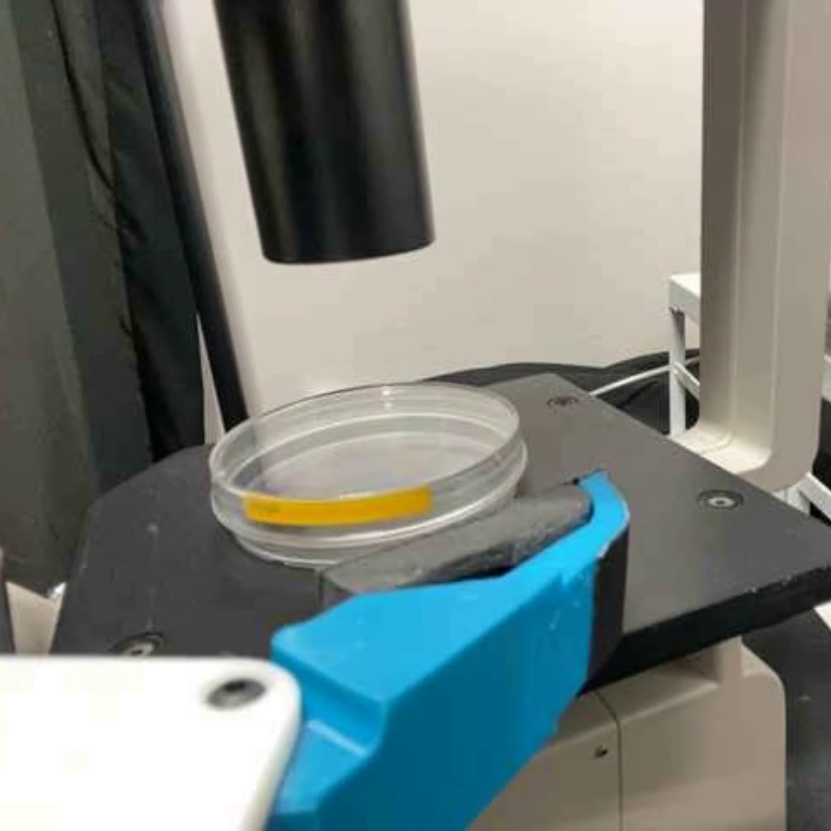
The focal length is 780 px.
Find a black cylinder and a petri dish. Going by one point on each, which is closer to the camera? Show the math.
Black cylinder: pixel (322, 78), depth ≈ 17.1 cm
Petri dish: pixel (291, 506), depth ≈ 19.4 cm
Compare the depths: 17.1 < 19.4
Answer: black cylinder
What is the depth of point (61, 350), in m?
0.853
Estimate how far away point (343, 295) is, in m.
0.940
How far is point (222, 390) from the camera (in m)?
0.932
